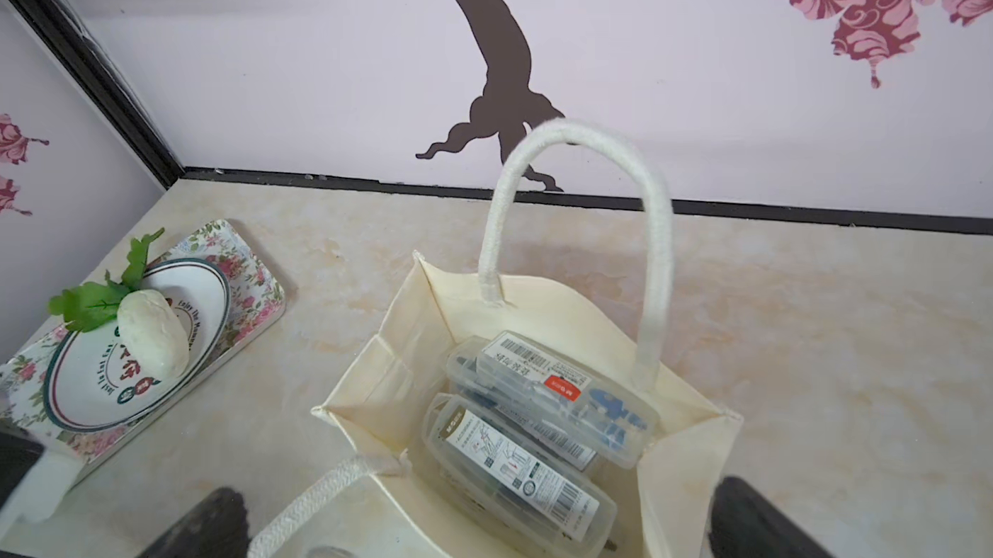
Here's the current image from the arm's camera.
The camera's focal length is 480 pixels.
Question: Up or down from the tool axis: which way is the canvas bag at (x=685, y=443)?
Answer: down

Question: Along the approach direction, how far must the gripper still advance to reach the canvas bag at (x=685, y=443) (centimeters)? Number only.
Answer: 11.0

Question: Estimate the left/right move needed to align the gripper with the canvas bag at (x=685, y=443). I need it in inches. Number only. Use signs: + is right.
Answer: +4.0

